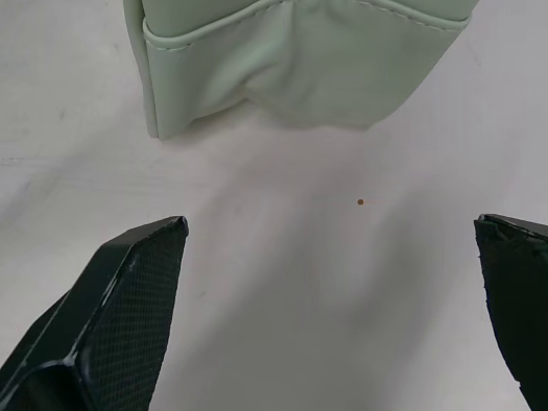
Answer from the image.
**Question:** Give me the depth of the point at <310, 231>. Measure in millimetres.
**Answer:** That's 163 mm.

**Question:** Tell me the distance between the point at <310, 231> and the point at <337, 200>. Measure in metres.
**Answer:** They're about 0.018 m apart.

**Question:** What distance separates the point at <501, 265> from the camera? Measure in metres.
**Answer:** The point at <501, 265> sits about 0.087 m away.

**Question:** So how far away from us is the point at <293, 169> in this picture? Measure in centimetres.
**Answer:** I'd say 17.0 cm.

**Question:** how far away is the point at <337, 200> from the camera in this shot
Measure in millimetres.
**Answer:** Its depth is about 168 mm.

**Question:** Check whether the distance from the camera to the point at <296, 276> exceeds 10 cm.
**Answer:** Yes.

